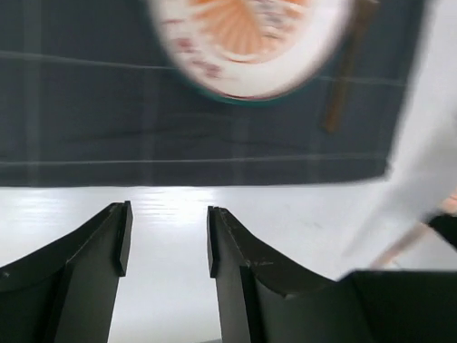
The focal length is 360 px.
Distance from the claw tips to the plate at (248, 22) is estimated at 240 mm.
